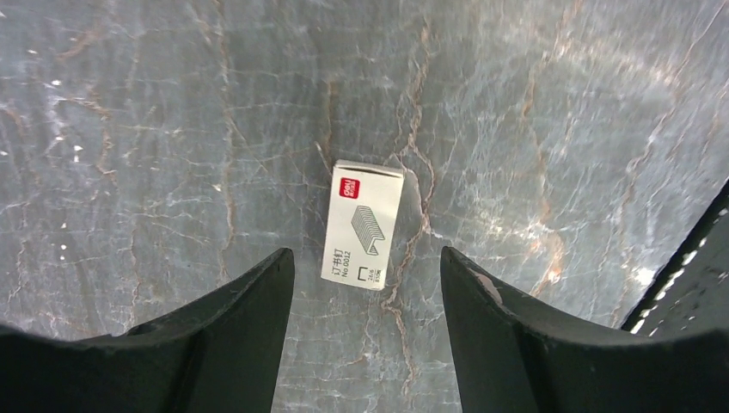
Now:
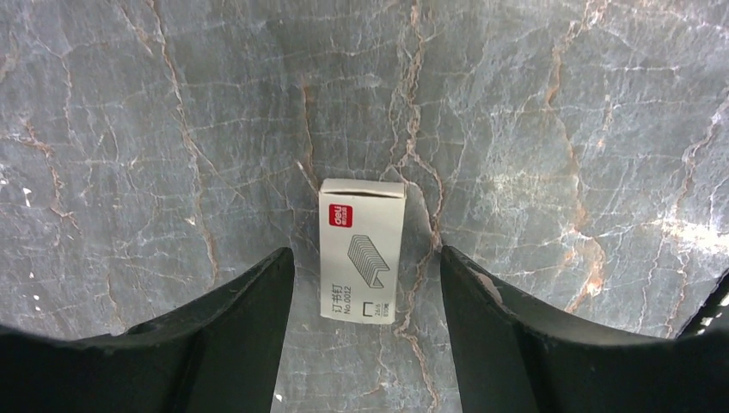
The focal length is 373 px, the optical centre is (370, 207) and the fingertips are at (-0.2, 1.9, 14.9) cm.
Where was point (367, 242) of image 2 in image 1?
[369, 213]
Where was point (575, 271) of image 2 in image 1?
[539, 259]
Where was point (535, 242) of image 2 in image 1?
[507, 230]
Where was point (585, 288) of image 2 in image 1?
[546, 275]
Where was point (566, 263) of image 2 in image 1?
[532, 252]
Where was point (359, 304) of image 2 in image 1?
[356, 268]
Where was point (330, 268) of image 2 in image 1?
[334, 234]
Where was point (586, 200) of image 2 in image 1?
[550, 197]
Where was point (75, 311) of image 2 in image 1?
[96, 263]
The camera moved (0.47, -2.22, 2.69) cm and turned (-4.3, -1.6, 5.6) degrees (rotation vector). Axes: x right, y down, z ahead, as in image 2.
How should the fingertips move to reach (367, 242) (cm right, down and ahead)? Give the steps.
In image 1: (369, 213)
Lens distortion: small
Corrected for the turn = (369, 213) rotated by (4.3, 1.6, -5.6) degrees = (379, 185)
Parallax in y = 185 - 242 = -57 px
Pixels from centre = 185 - 207 = -22 px
Depth = (focal length · move down - pixels from centre · move ahead) / parallax = (373 · (-2.22) - (-22) · 2.69) / (-57) = (-828.06 - (-59.18)) / (-57) = -768.88 / (-57) = 13.5 cm
Right of the camera = (x - centre x) · depth / focal length = (367 - 370) · 13.5 / 373 = -0.1 cm
Down from the camera = (y - centre y) · depth / focal length = (242 - 207) · 13.5 / 373 = 1.3 cm
From the fingertips = (right, down, depth) - fingertips = (-0.1, 1.3, 13.5) - (-0.2, 1.9, 14.9) = (0.1, -0.6, -1.4) cm
Would closing now pinch that exact spot? maybe
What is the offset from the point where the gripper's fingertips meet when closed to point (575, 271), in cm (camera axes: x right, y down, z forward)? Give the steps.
In image 1: (539, 259)
Lens distortion: small
Corrected for the turn = (539, 259) rotated by (4.3, 1.6, -5.6) degrees = (554, 214)
Parallax in y = 214 - 271 = -57 px
Pixels from centre = 214 - 207 = 7 px
Depth = (focal length · move down - pixels from centre · move ahead) / parallax = (373 · (-2.22) - 7 · 2.69) / (-57) = (-828.06 - 18.83) / (-57) = -846.89 / (-57) = 14.9 cm
Right of the camera = (x - centre x) · depth / focal length = (575 - 370) · 14.9 / 373 = 8.2 cm
Down from the camera = (y - centre y) · depth / focal length = (271 - 207) · 14.9 / 373 = 2.6 cm
From the fingertips = (right, down, depth) - fingertips = (8.2, 2.6, 14.9) - (-0.2, 1.9, 14.9) = (8.4, 0.7, 0.0) cm
Would closing now pinch that exact spot? no
